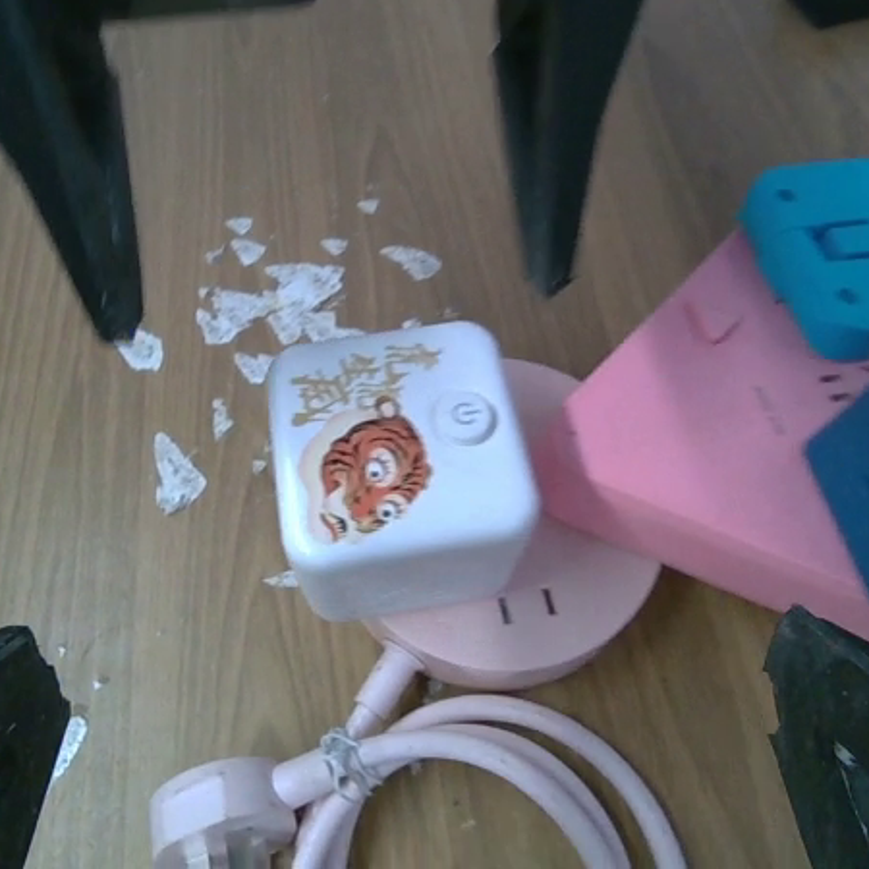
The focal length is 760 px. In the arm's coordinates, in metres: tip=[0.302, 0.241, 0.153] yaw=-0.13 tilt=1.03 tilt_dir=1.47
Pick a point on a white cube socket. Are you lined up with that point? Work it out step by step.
White cube socket: pixel (404, 483)
Where the gripper would land if it went straight down: (443, 789)
Error right in the image ≈ -0.005 m
Error up in the image ≈ 0.051 m
Image right, in the arm's axes = (cos(yaw), sin(yaw)) = (cos(-0.13), sin(-0.13)) = (0.992, -0.130)
Image up, in the arm's axes = (-sin(yaw), cos(yaw)) = (0.130, 0.992)
Move = error right · image right + error up · image up = -0.005 · (0.992, -0.130) + 0.051 · (0.130, 0.992) = (0.002, 0.051) m
Target = tip + move = (0.302, 0.241) + (0.002, 0.051) = (0.304, 0.292) m
Length of the move = √(0.002² + 0.051²) = 0.051 m
Lined up (within 0.02 m)? 0.051 ≥ 0.02, so no
